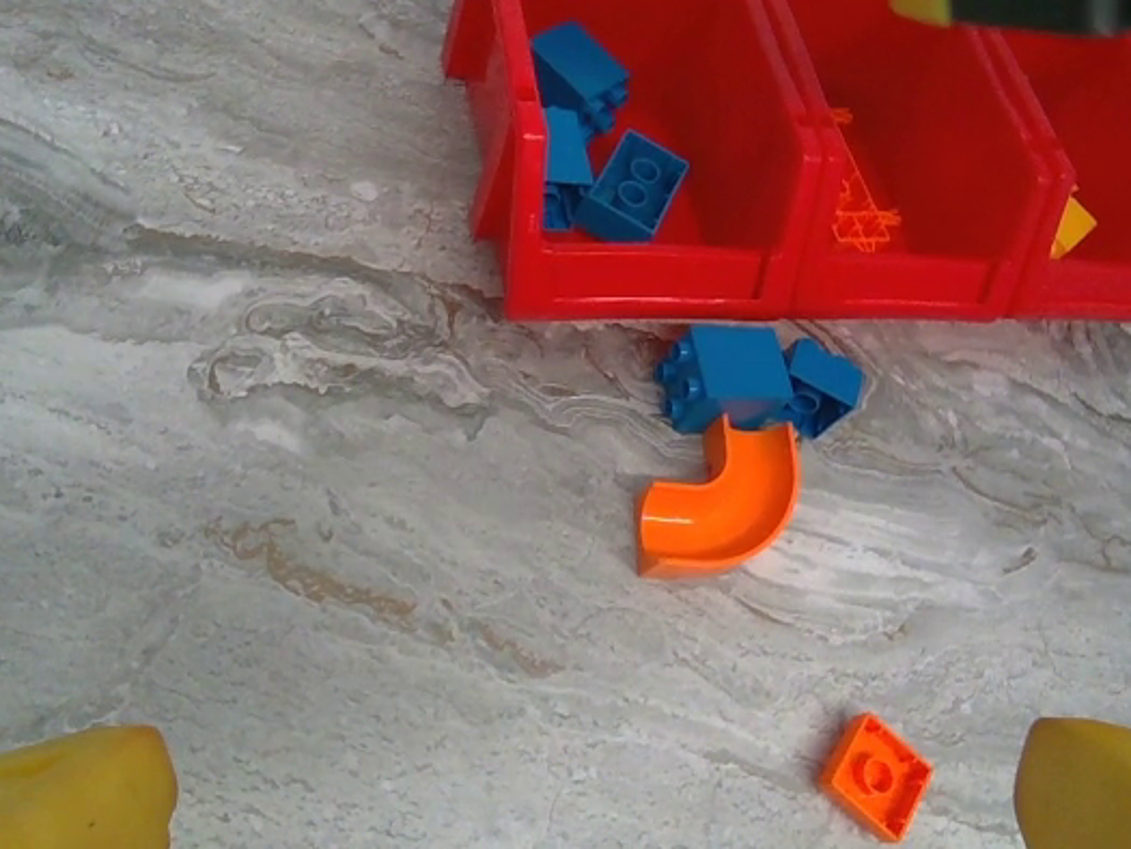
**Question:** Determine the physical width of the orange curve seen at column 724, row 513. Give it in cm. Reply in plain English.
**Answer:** The true width of the orange curve seen at column 724, row 513 is 6.4 centimeters.

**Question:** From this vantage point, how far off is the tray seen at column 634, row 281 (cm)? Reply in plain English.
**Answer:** The camera is separated from the tray seen at column 634, row 281 by 31.8 centimeters.

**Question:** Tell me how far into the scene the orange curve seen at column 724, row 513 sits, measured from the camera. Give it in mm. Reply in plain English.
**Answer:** The camera is separated from the orange curve seen at column 724, row 513 by 319 millimeters.

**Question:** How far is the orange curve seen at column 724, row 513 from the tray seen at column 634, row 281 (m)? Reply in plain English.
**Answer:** The straight-line distance between the orange curve seen at column 724, row 513 and the tray seen at column 634, row 281 is 0.094 meters.

